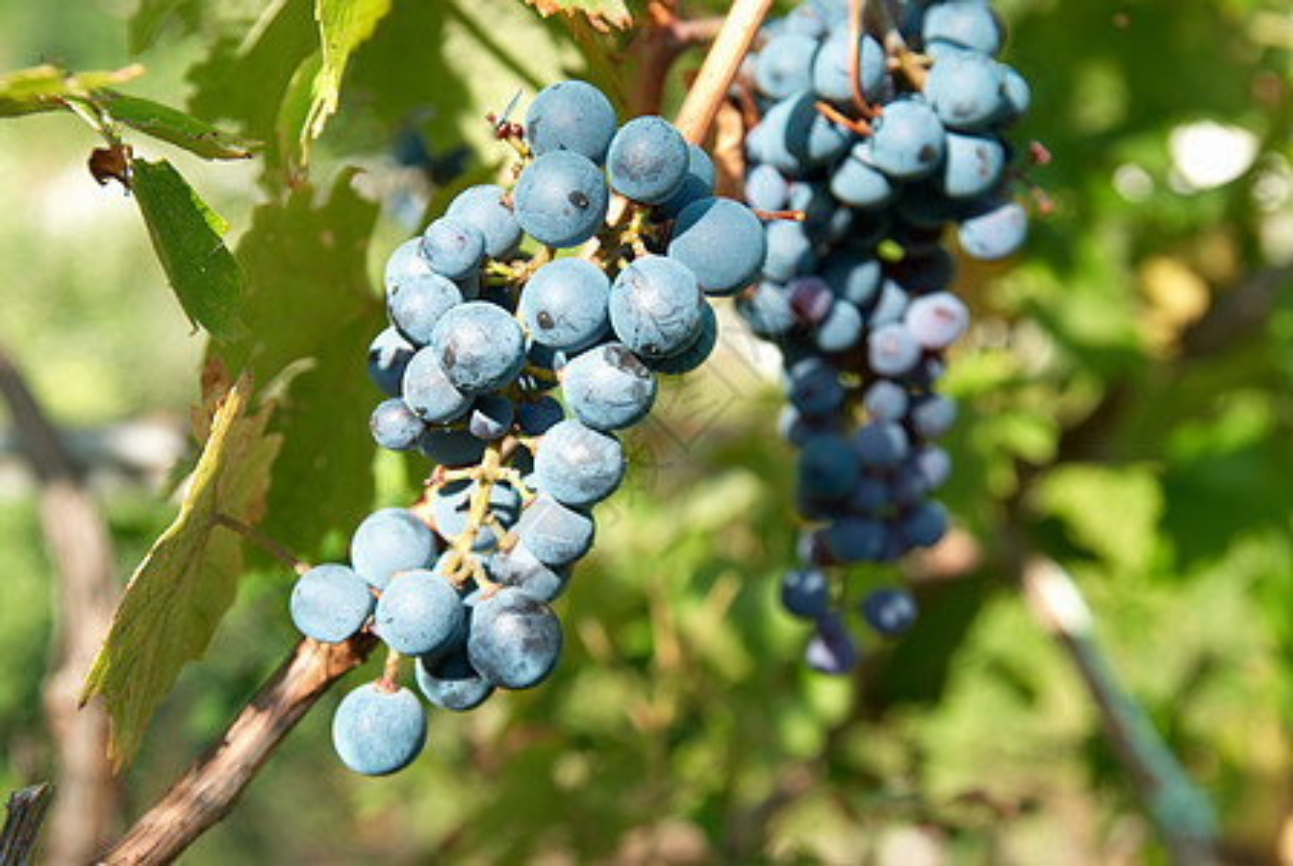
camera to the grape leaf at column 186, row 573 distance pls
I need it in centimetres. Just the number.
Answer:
28.5
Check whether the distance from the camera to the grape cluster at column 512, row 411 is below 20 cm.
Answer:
no
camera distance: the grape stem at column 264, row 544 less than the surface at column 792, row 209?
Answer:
yes
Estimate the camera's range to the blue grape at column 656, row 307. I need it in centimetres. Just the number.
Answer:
24.8
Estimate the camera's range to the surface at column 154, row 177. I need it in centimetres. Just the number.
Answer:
26.9
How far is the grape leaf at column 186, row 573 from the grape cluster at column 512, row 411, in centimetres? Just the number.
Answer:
6.2
